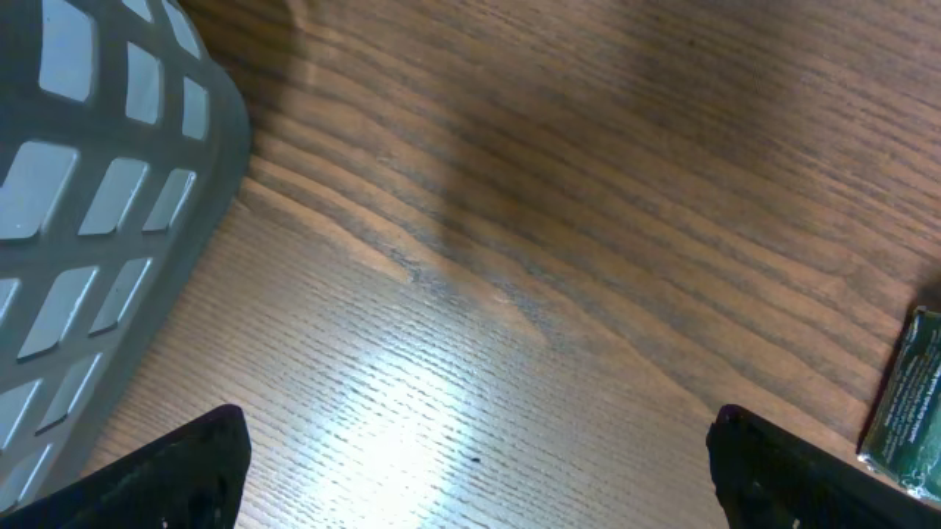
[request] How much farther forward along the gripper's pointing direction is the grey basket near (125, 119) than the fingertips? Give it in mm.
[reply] approximately 53 mm
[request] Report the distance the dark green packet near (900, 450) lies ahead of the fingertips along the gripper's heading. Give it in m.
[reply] approximately 0.055 m
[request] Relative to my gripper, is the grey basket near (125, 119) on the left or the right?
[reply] left
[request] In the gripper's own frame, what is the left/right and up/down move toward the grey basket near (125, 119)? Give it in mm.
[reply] 88 mm left / 53 mm up
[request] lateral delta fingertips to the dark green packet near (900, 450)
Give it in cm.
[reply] 15.5 cm right
